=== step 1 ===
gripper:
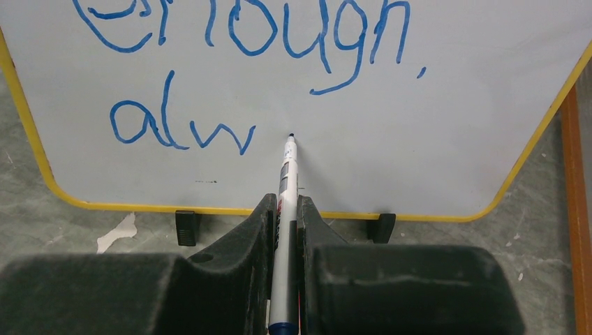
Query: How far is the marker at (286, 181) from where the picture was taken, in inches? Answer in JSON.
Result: {"answer_in": 6.1}
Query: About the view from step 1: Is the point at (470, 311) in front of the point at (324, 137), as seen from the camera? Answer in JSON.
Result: {"answer": true}
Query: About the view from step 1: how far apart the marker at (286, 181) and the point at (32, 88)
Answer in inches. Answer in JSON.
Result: {"answer_in": 6.1}
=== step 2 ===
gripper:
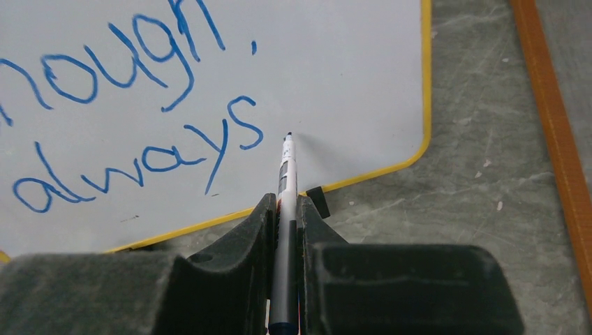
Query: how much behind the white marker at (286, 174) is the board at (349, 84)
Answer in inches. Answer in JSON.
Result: {"answer_in": 1.5}
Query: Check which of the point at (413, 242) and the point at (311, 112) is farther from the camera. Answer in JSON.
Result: {"answer": "point at (413, 242)"}
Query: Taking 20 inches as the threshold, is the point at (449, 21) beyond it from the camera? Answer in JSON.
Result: {"answer": false}
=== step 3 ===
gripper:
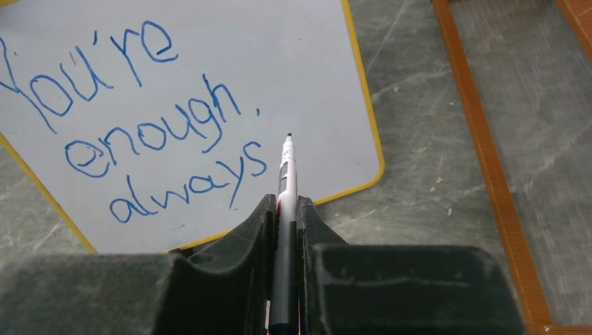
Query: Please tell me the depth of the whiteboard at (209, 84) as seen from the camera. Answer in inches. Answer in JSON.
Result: {"answer_in": 11.2}
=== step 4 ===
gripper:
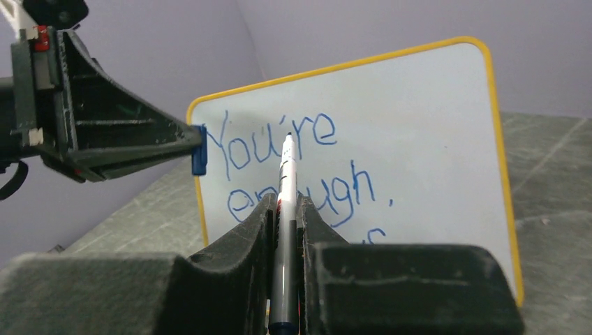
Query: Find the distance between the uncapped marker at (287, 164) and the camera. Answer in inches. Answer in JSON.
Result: {"answer_in": 6.8}
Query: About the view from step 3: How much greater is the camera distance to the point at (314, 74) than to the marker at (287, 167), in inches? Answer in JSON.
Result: {"answer_in": 4.7}
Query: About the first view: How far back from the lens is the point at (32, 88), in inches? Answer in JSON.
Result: {"answer_in": 6.7}
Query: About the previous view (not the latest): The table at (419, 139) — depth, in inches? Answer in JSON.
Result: {"answer_in": 15.4}
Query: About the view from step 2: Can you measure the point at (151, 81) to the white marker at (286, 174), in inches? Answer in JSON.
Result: {"answer_in": 4.0}
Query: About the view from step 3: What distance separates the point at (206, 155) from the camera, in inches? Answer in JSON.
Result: {"answer_in": 12.4}
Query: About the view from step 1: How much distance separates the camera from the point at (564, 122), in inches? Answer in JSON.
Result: {"answer_in": 14.0}
